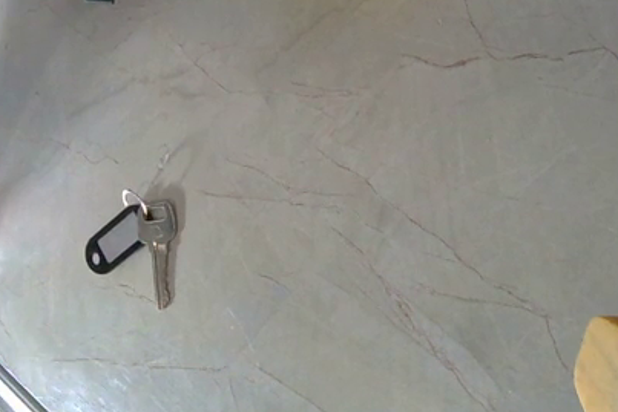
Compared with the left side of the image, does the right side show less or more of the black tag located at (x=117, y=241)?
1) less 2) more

1) less

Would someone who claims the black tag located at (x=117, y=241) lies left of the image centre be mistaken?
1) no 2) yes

1) no

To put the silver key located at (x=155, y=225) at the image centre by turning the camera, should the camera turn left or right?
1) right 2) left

2) left

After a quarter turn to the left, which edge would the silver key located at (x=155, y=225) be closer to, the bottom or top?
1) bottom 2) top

1) bottom

